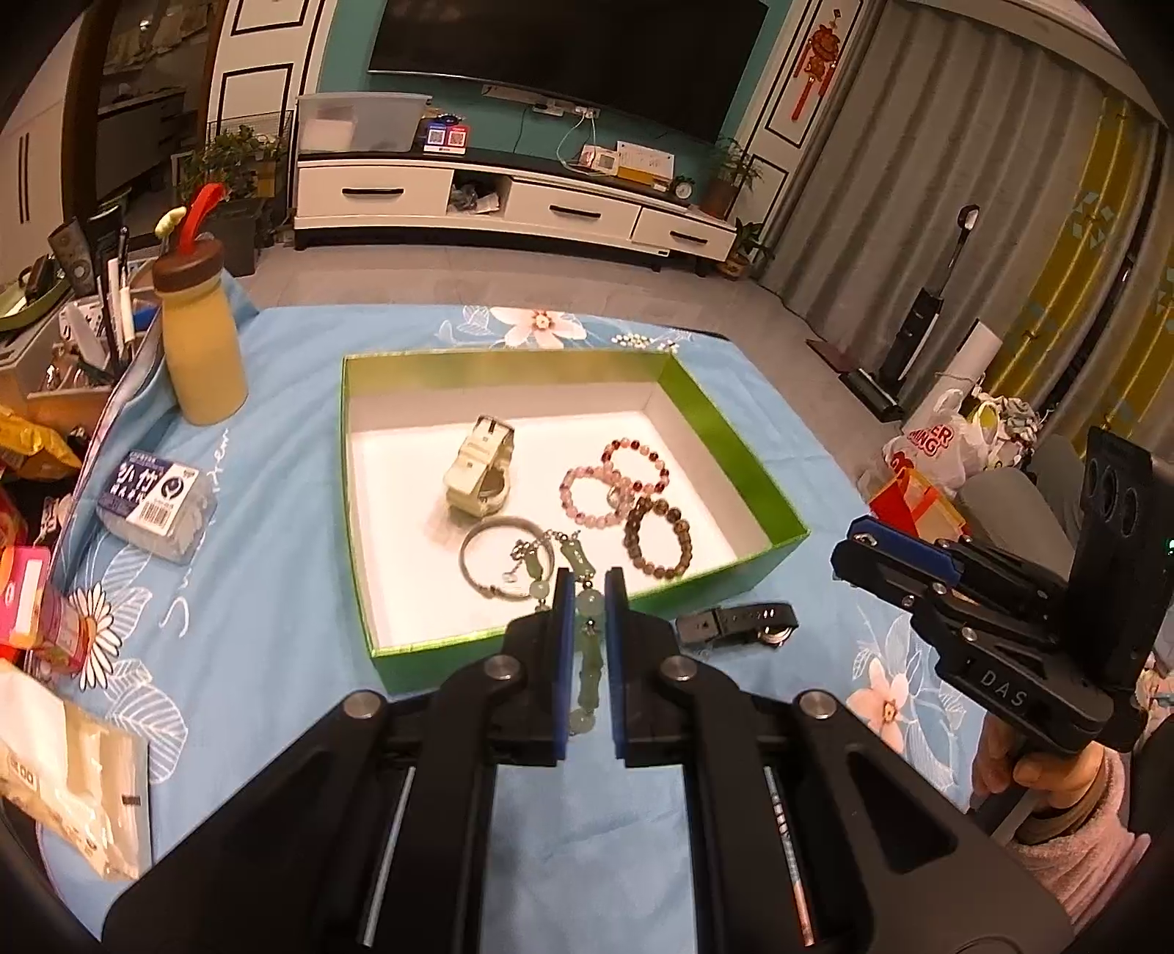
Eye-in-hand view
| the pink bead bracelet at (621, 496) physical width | 5.7 centimetres. |
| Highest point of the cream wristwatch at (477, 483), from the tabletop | 5.8 centimetres. |
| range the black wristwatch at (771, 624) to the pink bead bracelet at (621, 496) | 14.9 centimetres. |
